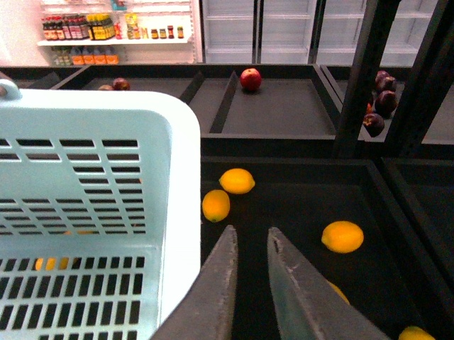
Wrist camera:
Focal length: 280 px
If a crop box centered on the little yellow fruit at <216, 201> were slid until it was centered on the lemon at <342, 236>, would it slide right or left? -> right
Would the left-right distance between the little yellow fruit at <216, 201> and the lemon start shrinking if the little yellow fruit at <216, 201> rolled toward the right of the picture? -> yes
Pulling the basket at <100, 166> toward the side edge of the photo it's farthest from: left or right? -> right
